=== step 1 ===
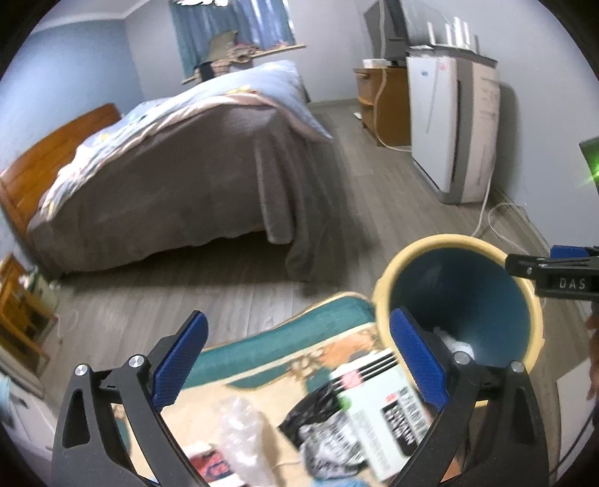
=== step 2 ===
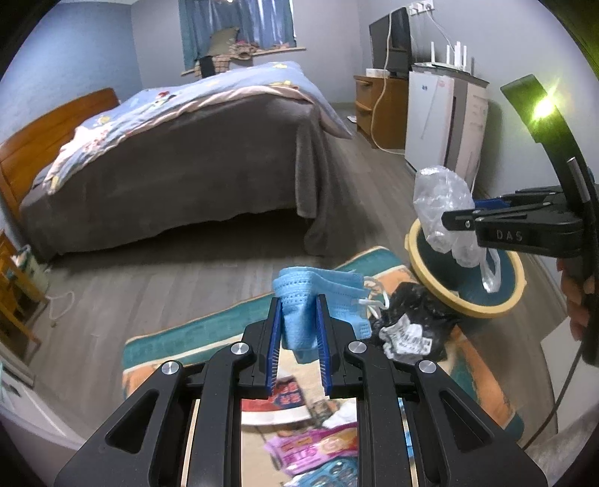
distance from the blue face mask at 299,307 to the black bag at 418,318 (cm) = 24
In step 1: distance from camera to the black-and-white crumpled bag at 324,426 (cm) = 17
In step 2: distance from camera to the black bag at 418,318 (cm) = 28
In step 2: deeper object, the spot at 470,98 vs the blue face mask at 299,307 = spot at 470,98
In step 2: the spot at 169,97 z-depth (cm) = 60
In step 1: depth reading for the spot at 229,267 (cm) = 75
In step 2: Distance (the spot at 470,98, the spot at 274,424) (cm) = 111
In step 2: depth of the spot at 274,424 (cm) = 21
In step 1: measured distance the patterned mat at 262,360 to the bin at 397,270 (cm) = 21
